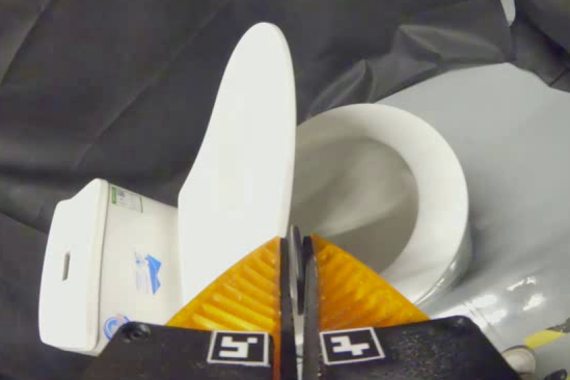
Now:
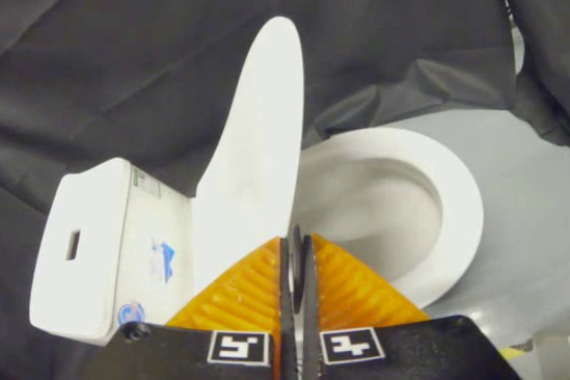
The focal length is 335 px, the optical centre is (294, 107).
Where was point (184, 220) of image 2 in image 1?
[170, 231]
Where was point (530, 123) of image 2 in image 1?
[535, 72]
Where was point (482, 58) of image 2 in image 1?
[468, 11]
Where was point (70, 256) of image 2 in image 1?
[64, 277]
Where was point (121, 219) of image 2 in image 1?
[101, 238]
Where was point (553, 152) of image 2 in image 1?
[566, 100]
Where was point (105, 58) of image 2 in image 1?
[85, 83]
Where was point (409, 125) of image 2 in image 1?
[405, 96]
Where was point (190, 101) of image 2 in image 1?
[179, 109]
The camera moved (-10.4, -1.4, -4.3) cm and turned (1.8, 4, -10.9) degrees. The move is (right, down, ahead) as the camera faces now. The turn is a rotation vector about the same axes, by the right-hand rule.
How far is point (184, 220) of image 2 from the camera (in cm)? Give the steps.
Match in image 1: (170, 231)
Lens distortion: too large to triangulate
Depth: about 55.8 cm
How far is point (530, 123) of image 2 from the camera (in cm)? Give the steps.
Match in image 1: (535, 72)
Lens distortion: too large to triangulate
Depth: about 84.1 cm
